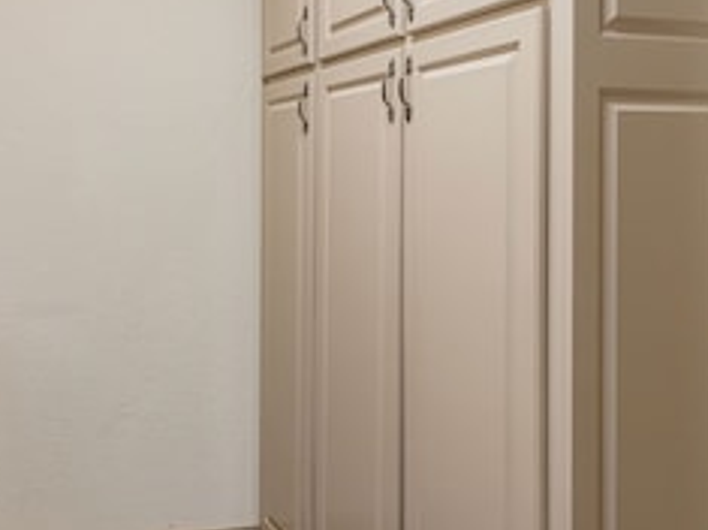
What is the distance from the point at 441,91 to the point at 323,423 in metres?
0.98

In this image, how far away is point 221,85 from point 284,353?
83cm

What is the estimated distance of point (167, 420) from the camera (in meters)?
2.57

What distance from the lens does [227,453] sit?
8.71 ft

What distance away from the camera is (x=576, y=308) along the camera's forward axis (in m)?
1.40

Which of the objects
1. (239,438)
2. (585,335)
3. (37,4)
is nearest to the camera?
(585,335)

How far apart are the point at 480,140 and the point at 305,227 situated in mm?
821

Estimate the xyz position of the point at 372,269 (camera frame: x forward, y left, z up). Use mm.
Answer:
(1956, -26, -3)

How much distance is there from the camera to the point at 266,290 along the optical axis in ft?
8.54

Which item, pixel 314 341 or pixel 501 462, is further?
pixel 314 341

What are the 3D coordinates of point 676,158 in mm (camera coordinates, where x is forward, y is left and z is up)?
(1442, -494, 179)

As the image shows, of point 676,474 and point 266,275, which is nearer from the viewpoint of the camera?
point 676,474

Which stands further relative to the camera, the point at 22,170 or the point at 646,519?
the point at 22,170

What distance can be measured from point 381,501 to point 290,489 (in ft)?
1.82

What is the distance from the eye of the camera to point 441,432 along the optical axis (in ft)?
5.73

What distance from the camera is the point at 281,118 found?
2.41 metres

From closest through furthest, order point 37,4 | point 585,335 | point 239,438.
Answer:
point 585,335 → point 37,4 → point 239,438

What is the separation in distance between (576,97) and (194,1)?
1474 millimetres

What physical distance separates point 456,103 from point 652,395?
59 centimetres

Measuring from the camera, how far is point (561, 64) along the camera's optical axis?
1.37 metres

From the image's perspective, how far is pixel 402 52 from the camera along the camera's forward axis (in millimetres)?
1763

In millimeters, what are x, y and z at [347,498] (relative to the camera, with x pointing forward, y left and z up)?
(2138, 36, -554)

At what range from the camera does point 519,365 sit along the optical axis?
1.50 m
